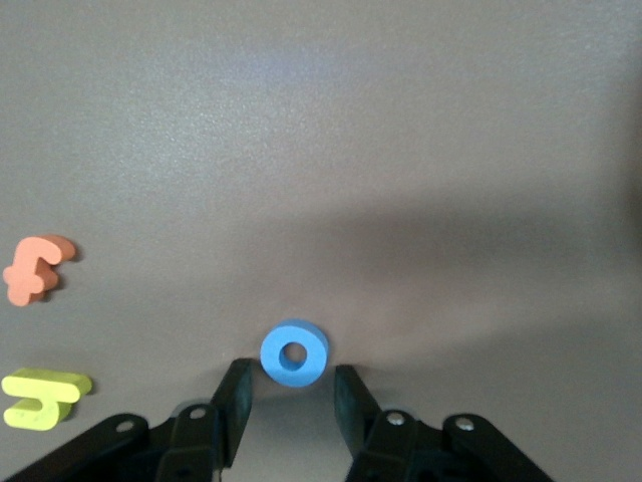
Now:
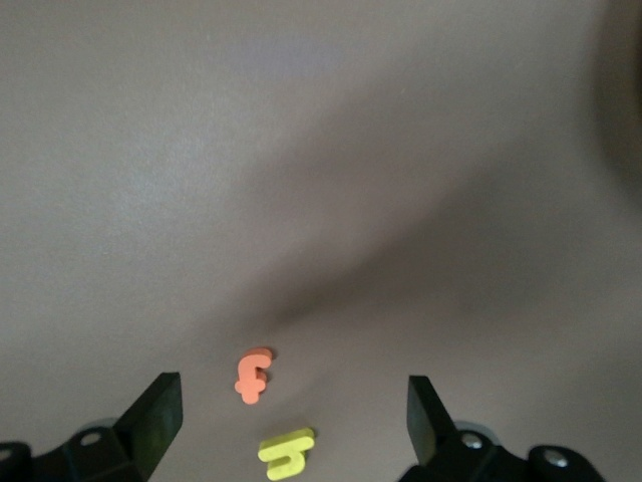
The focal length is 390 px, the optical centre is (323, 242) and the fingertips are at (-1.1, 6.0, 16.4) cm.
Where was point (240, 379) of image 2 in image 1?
[13, 265]
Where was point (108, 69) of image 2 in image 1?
out of view
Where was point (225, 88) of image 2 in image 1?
out of view
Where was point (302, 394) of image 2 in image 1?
[95, 326]
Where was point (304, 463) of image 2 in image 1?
[57, 419]
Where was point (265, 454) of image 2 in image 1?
[11, 384]
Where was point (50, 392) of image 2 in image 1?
out of view
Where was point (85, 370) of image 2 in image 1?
out of view
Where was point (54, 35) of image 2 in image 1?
out of view
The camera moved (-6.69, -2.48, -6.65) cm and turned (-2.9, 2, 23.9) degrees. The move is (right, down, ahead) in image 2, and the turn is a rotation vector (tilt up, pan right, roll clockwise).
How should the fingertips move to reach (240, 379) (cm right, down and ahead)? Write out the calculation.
Same point in image 1: (13, 265)
Lens distortion: small
Corrected for the turn = (13, 265) rotated by (2.9, -2, -23.9) degrees = (27, 375)
Disparity in x = 27 - 240 = -213 px
Pixels from centre = 27 - 323 = -296 px
Depth = (focal length × move right - pixels from centre × move ahead) / disparity = (390 × (-6.69) - (-296) × (-6.65)) / (-213) = (-2609.1 - 1968.4) / (-213) = -4577.5 / (-213) = 21.5 cm
Right of the camera = (x - centre x) × depth / focal length = (240 - 323) × 21.5 / 390 = -4.6 cm
Down from the camera = (y - centre y) × depth / focal length = (379 - 242) × 21.5 / 390 = 7.6 cm
Offset = (right, down, depth) - fingertips = (-4.6, 7.6, 21.5) - (-1.1, 6.0, 16.4) = (-3.5, 1.6, 5.1) cm
Between the fingers? no
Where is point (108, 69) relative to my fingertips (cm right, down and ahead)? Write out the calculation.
Same point in image 1: out of view, so can't triangulate
Depth by eye ≈ 18.6 cm
Right of the camera ≈ -10.4 cm
Down from the camera ≈ -8.4 cm
Offset = (right, down, depth) - fingertips = (-10.4, -8.4, 18.6) - (-1.1, 6.0, 16.4) = (-9.3, -14.4, 2.2) cm
Between the fingers? no
